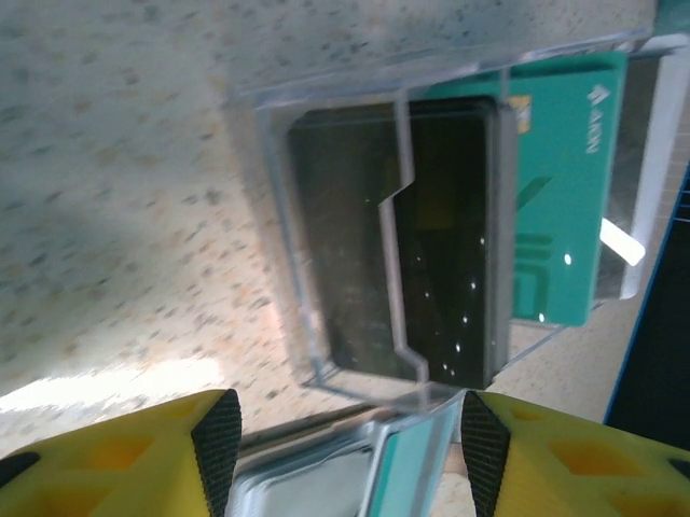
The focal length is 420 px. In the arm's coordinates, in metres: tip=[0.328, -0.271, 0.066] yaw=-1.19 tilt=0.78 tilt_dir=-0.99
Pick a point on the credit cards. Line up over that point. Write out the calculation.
Credit cards: pixel (555, 183)
Going straight down, the gripper lands at: (230, 327)
Error right in the image ≈ 0.084 m
Error up in the image ≈ 0.042 m
Image right, in the arm's axes = (cos(yaw), sin(yaw)) = (cos(-1.19), sin(-1.19)) = (0.372, -0.928)
Image up, in the arm's axes = (-sin(yaw), cos(yaw)) = (0.928, 0.372)
Move = error right · image right + error up · image up = 0.084 · (0.372, -0.928) + 0.042 · (0.928, 0.372) = (0.070, -0.062) m
Goal = tip + move = (0.328, -0.271) + (0.070, -0.062) = (0.398, -0.333) m
Distance to move = √(0.070² + (-0.062)²) = 0.094 m
Lined up before moving (within 0.02 m)? 0.094 ≥ 0.02, so no
